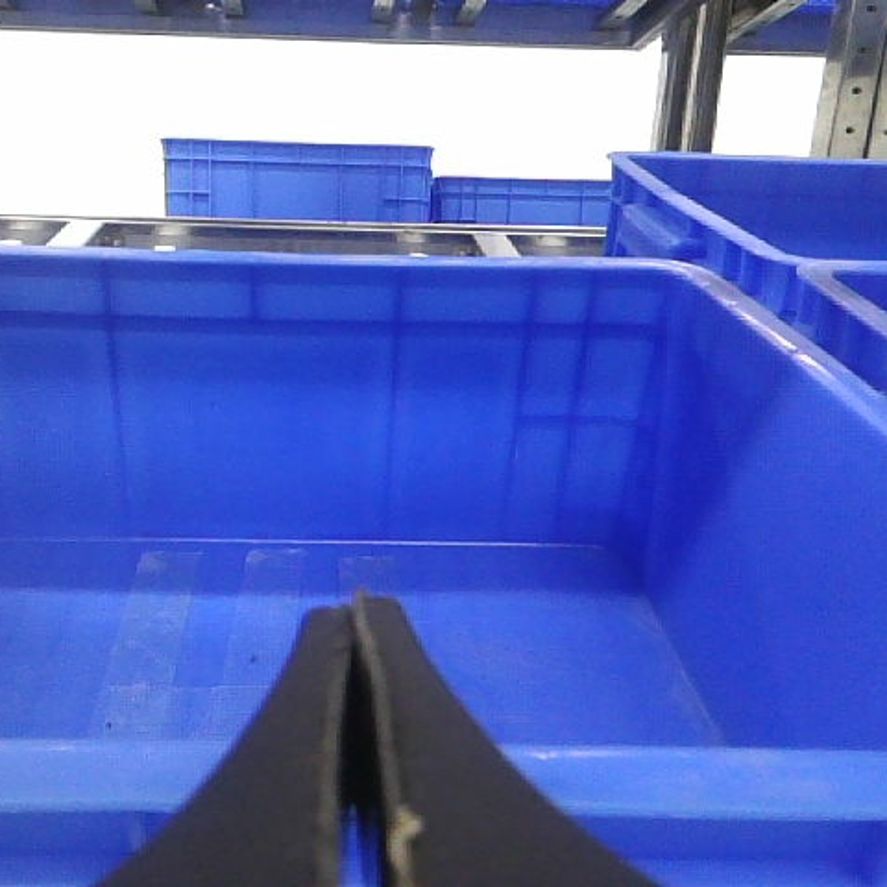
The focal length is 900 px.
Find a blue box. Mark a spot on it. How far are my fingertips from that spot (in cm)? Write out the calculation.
Where the fingertips would meet: at (354, 670), depth ≈ 11.7 cm
Blue box: at (228, 180), depth ≈ 112.9 cm
Ahead = object depth - fingertip depth = 112.9 - 11.7 = 101.2 cm
Right of the fingertips ≈ -15.1 cm
Down from the fingertips ≈ -33.5 cm
Total distance = √(ahead² + right² + down²) = √(101.2² + (-15.1)² + (-33.5)²) = 107.7 cm
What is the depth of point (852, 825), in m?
0.17
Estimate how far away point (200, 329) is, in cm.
41.5
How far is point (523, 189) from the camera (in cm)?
128.0
